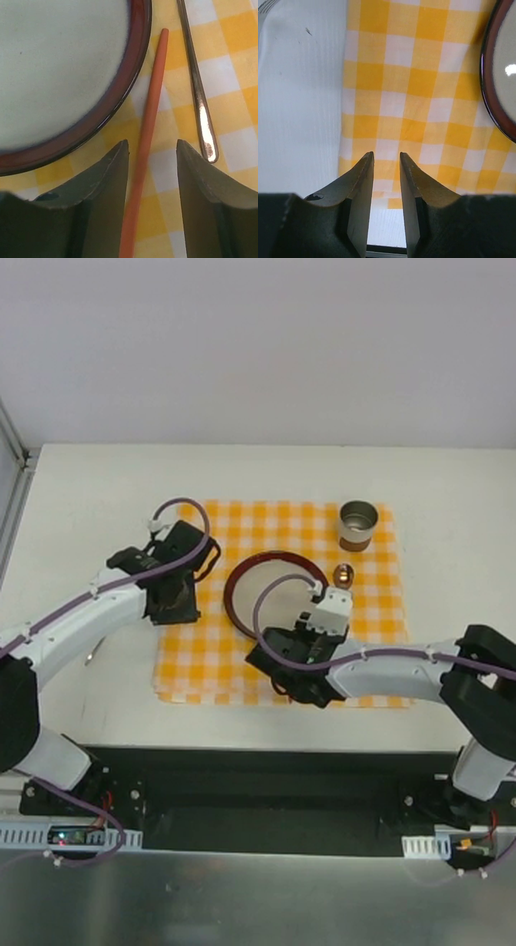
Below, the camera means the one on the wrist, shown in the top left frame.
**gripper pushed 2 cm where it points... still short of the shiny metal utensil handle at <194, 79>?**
yes

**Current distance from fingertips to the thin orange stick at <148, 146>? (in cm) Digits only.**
2.2

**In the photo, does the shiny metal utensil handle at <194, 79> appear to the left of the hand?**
no

